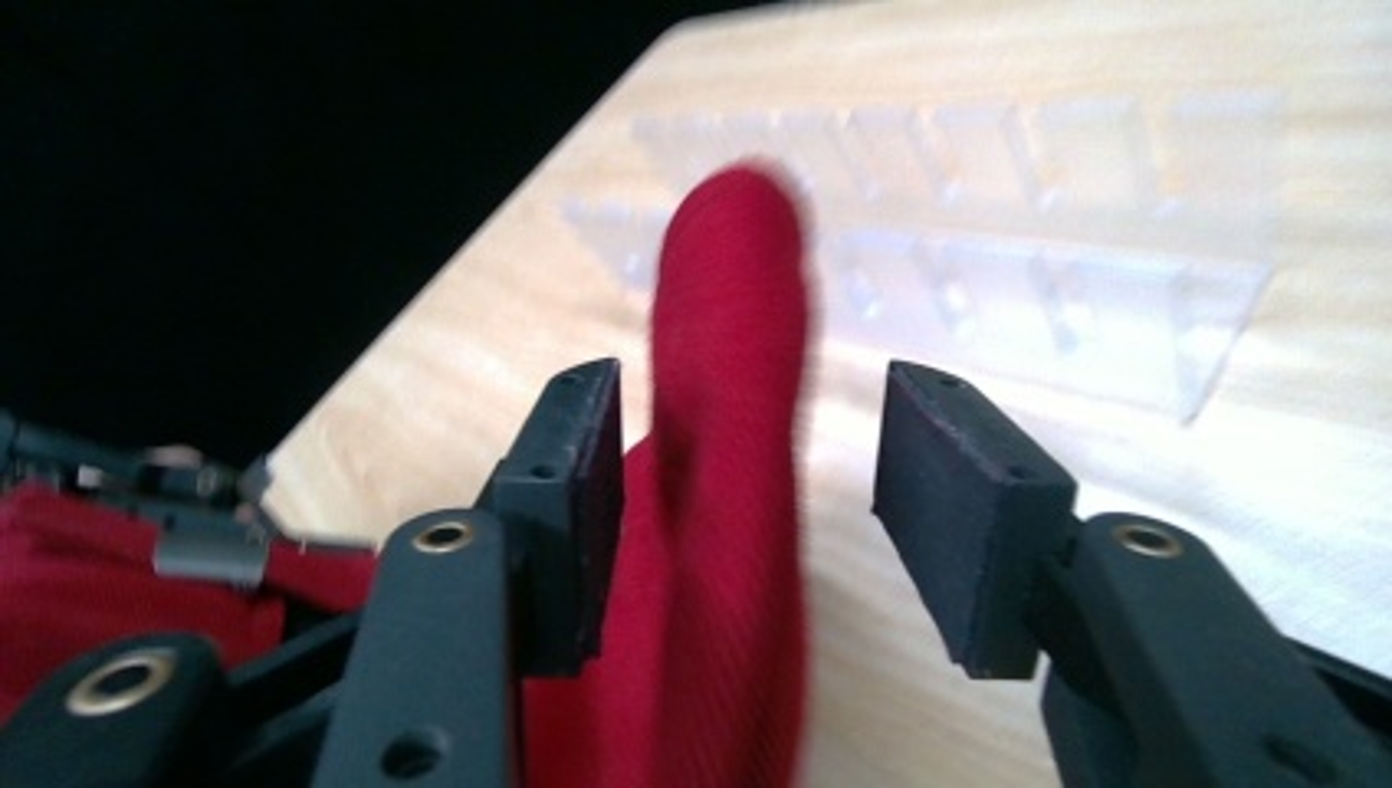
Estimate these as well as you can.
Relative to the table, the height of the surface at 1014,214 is 0.018 metres.
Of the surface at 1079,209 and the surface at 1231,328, the surface at 1079,209 is higher.
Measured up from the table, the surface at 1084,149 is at 0.050 metres.
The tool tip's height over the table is 0.140 metres.
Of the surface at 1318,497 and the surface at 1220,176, the surface at 1220,176 is higher.
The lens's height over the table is 0.218 metres.
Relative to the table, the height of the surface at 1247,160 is 0.046 metres.
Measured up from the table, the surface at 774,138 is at 0.059 metres.
